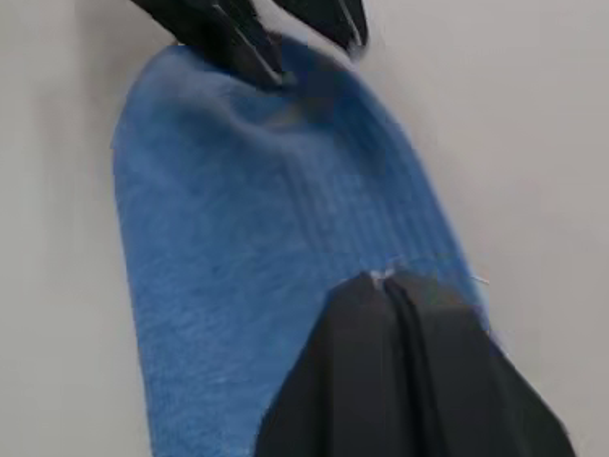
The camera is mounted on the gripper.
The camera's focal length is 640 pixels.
> Estimate how far from the lens point [119, 456] is. (Unit: m) No need to be exact. Reply in plain English.
Point [119, 456] is at a depth of 0.13 meters.
> Give the depth of point [73, 258] relative to the camera. (Unit: m) No need to be exact. Reply in plain English.
Point [73, 258] sits 0.16 meters from the camera.
> I'd like the distance from the camera to point [91, 438]. (Unit: m) No need to be exact. Reply in plain English.
The camera is separated from point [91, 438] by 0.13 meters.
> What's the camera depth reading for point [454, 276]? (Unit: m) No need to be exact. Reply in plain English.
Point [454, 276] lies at roughly 0.15 meters from the camera.
